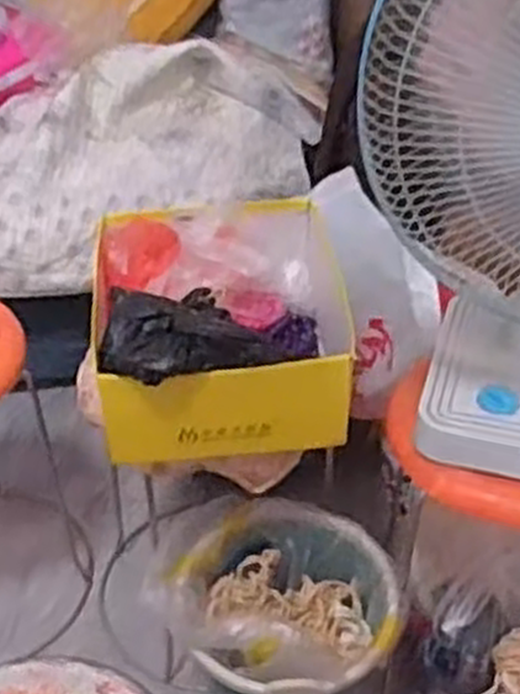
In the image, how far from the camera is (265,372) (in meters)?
0.902

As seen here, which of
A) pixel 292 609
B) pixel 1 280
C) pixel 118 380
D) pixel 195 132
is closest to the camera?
pixel 118 380

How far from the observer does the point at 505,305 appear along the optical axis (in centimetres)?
107.2

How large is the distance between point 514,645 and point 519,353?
1.145 ft

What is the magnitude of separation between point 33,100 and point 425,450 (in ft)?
4.001

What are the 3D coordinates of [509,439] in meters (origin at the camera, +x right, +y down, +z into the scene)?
(0.245, 0.091, 0.946)

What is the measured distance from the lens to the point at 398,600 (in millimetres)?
1029

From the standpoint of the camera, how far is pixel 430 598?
1.205 metres

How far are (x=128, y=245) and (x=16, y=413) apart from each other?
64.0cm

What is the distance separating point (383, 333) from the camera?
129.3 cm

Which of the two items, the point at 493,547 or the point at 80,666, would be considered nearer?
the point at 80,666

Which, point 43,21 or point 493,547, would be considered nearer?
point 493,547

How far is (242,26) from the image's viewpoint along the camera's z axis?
1981 mm

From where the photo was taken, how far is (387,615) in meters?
1.022

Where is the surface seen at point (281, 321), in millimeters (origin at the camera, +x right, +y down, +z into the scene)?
(25, -29, 1126)

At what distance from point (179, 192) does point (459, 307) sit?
0.680 meters

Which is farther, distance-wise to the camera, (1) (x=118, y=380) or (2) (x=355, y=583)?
(2) (x=355, y=583)

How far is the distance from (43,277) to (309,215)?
0.582 meters

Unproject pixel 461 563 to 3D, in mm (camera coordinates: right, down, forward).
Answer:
(255, 274, 1197)

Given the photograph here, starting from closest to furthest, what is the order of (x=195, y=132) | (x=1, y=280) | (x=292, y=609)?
(x=292, y=609) < (x=1, y=280) < (x=195, y=132)

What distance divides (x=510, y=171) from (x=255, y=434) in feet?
1.212

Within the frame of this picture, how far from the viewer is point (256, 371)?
897 millimetres

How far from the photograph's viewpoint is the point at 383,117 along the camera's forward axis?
0.834m
